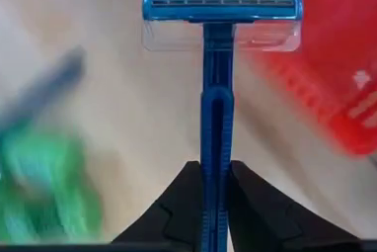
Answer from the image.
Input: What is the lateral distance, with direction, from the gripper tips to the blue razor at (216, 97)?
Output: Left by 3 mm.
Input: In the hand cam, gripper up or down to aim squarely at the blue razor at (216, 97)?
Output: Up.
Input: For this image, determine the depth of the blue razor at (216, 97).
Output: 88 mm.
